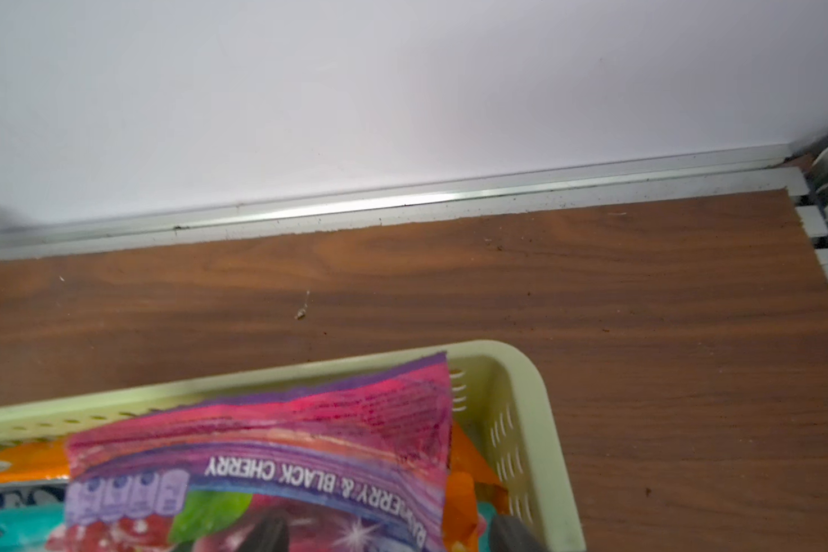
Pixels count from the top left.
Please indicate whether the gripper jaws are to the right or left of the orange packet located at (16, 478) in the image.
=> right
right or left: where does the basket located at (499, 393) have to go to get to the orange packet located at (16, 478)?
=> left
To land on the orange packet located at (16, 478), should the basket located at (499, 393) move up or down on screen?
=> down
